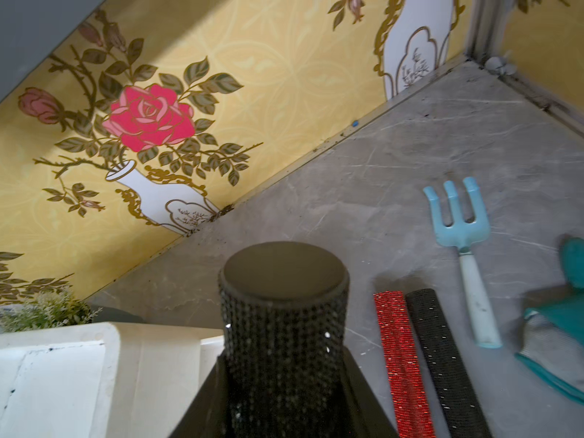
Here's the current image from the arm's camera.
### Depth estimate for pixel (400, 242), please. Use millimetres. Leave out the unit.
392

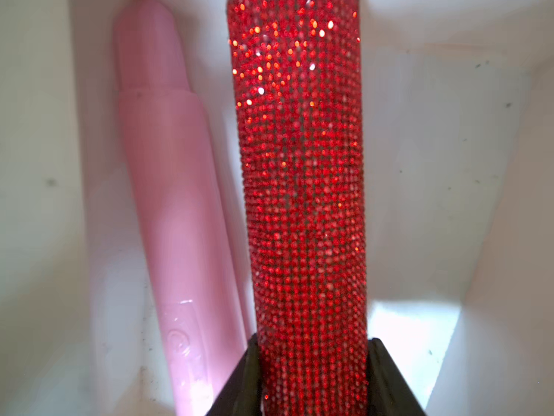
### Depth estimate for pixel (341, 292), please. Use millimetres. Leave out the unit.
72

